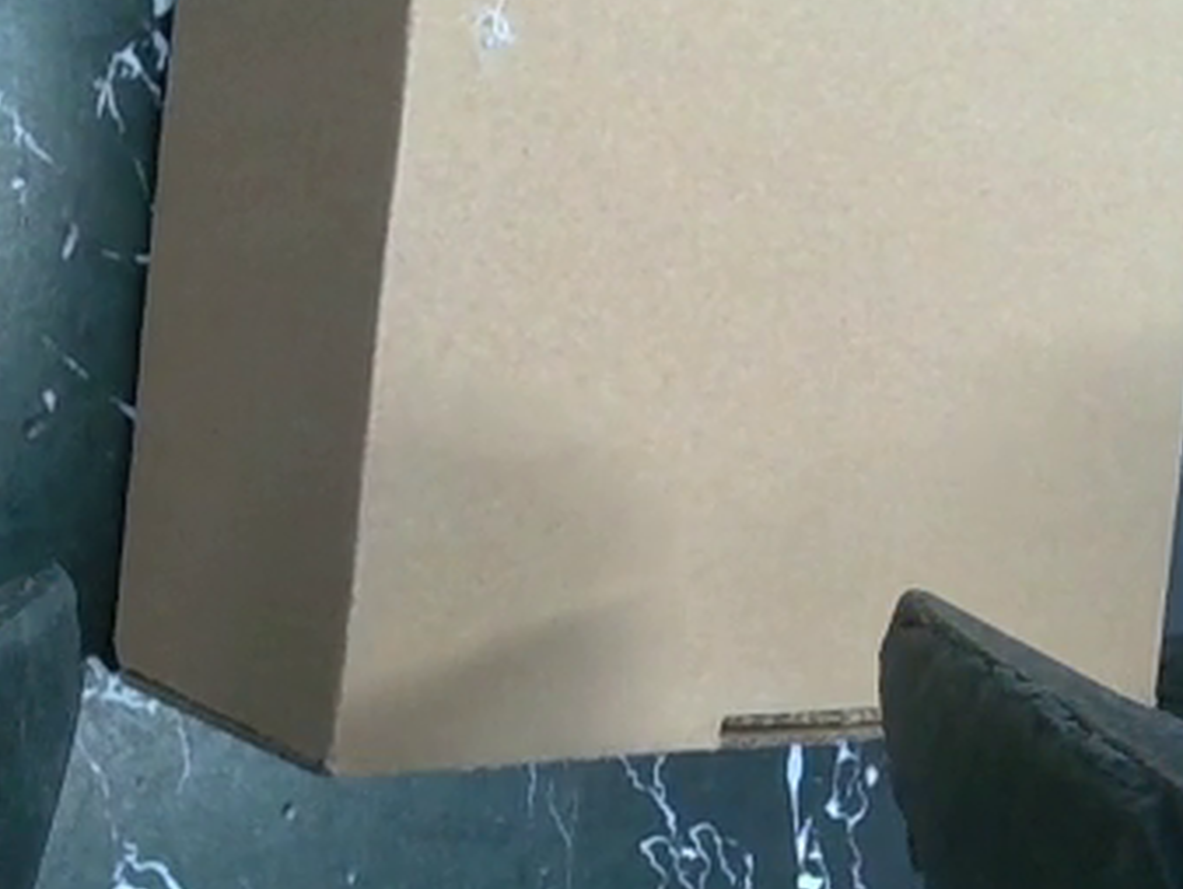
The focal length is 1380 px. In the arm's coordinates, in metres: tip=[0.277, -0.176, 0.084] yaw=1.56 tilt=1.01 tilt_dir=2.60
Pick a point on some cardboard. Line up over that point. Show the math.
Cardboard: pixel (691, 117)
Spot straight below the gripper: (424, 613)
Gap right in the image ~ 0.039 m
Gap up in the image ~ 0.059 m
Image right, in the arm's axes = (cos(yaw), sin(yaw)) = (cos(1.56), sin(1.56)) = (0.011, 1.000)
Image up, in the arm's axes = (-sin(yaw), cos(yaw)) = (-1.000, 0.011)
Move = gap right * image right + gap up * image up = 0.039 * (0.011, 1.000) + 0.059 * (-1.000, 0.011) = (-0.059, 0.040) m
Goal = tip + move = (0.277, -0.176) + (-0.059, 0.040) = (0.218, -0.136) m
Length of the move = sqrt((-0.059)**2 + 0.040**2) = 0.071 m
Lined up already (within 0.02 m)? 0.071 >= 0.02, so no
